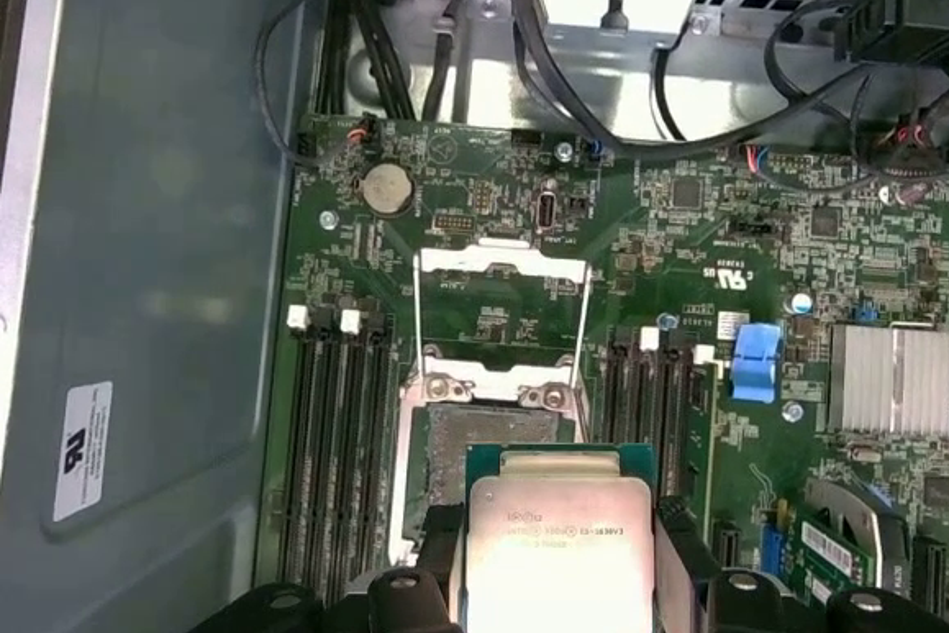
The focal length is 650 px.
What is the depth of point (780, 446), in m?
0.262
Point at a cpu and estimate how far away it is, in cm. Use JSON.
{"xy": [561, 556], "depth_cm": 14.7}
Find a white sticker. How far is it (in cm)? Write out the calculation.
Location: (82, 450)
Endpoints: (75, 513), (90, 386)
Apparent size = sqrt((90 - 75)^2 + (513 - 386)^2) = 128 px
Actual size: about 3.0 cm
Distance from the camera = focal length * actual size / apparent size = 650 * 3.0 / 128 = 15.2 cm
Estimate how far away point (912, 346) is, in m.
0.257
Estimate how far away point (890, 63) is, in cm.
22.3
